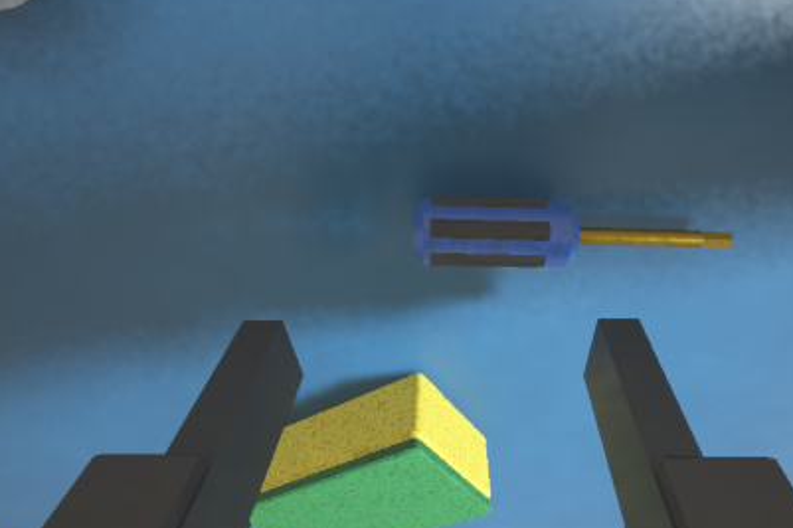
Gripper pointing at the screwdriver at [525, 234] with under 0.02m of offset from its axis? True or false? -> False.
How much lateral travel brings the tool tip in line with the sponge at [374, 473] (m)? A rough figure will do. Positive means right. -> -0.03
If the hand keeps moving straight where it points, how far until the fingertips are level with the screwdriver at [525, 234] (m)? A rough figure will do. -> 0.02
Please report the distance between the lens and the sponge at [374, 473]. Measure in m. A rough figure will do. -> 0.17
Estimate the straight-line distance from the gripper tips to the spot at pixel [457, 305]. Measure in m. A rough figure will do. -> 0.04
